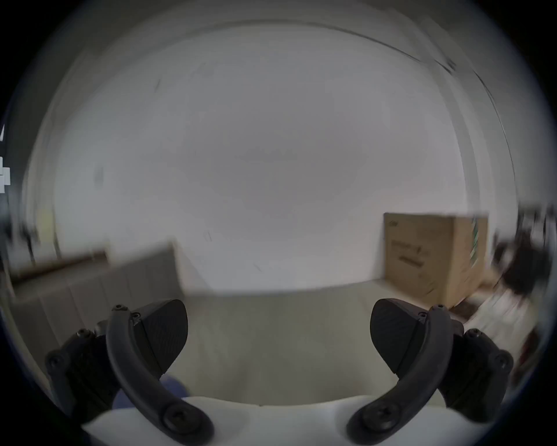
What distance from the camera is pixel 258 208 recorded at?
1.037 metres

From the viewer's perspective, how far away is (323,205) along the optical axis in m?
1.041

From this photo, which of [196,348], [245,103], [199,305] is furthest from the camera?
[245,103]

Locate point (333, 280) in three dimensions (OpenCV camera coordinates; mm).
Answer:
(380, 391, 1067)

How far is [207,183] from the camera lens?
1.017m

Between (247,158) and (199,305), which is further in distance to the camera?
(247,158)

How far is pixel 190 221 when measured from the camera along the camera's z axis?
1034 millimetres

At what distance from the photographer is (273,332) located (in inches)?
24.85

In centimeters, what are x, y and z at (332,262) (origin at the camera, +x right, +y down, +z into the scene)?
(36.7, 25.9, 106.2)

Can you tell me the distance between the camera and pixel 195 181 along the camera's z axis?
1014 mm

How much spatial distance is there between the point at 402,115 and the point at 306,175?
1085 millimetres

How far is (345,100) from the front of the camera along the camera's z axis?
0.962m

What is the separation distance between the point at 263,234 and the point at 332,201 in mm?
492

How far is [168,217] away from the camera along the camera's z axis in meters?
1.029

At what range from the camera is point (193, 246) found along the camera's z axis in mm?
1046

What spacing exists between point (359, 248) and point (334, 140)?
2.526 ft

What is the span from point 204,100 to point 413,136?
1.732 metres

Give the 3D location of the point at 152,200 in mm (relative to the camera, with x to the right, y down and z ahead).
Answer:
(-967, -181, 1014)

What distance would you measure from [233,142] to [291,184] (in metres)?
0.489

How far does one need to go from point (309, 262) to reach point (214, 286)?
685mm

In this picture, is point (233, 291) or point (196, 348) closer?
point (196, 348)

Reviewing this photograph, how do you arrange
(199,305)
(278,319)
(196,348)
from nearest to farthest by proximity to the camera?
(196,348)
(278,319)
(199,305)

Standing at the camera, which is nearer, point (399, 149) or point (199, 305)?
point (199, 305)
